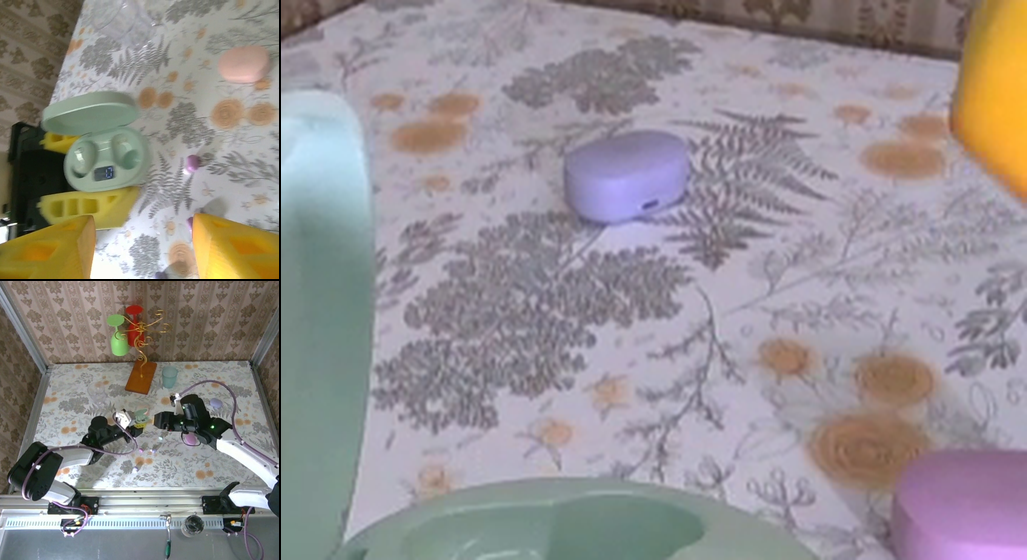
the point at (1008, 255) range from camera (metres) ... 0.474
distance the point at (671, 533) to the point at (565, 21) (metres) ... 0.656
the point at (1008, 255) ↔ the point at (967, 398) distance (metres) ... 0.102
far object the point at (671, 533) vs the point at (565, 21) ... point at (565, 21)
